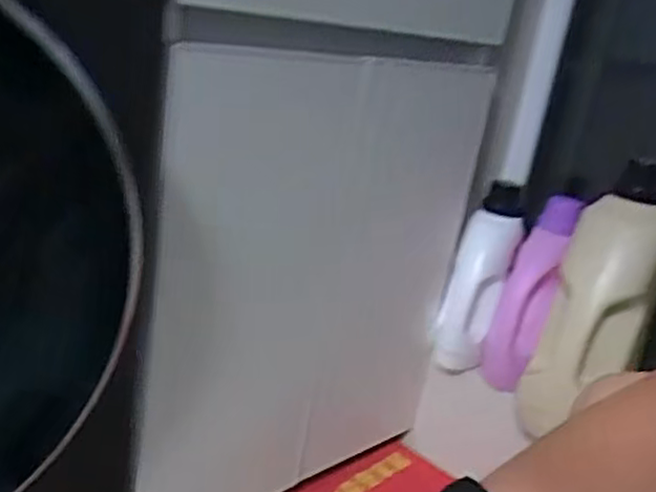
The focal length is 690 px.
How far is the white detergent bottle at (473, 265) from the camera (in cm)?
110.8
